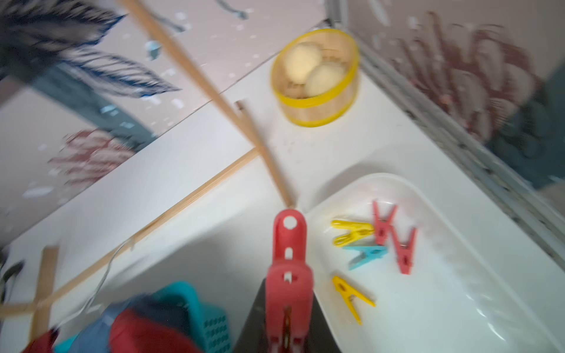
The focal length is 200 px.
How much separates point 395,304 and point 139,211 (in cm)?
52.2

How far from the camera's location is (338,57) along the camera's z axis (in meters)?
0.36

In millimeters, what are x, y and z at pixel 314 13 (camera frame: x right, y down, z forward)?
(79, -383, 505)

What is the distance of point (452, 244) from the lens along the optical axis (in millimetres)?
211

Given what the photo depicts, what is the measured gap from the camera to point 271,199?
1.159 ft

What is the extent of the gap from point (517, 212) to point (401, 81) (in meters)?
0.27

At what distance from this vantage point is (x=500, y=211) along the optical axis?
23.9 cm

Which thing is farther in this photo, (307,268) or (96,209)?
(96,209)

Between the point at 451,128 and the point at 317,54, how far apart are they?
0.862 ft

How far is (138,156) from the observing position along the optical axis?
0.54 m

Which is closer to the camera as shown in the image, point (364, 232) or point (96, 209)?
point (364, 232)

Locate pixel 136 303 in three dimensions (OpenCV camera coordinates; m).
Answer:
(-0.175, 0.143, 0.234)

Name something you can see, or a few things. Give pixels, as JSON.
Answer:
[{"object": "red clothespin", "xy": [289, 241]}]

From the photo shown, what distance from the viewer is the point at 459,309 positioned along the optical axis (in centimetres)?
22.0

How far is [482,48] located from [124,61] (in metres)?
0.64

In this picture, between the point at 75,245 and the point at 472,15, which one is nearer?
the point at 472,15

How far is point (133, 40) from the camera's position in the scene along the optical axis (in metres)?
0.42

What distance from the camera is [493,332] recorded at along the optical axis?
8.07 inches
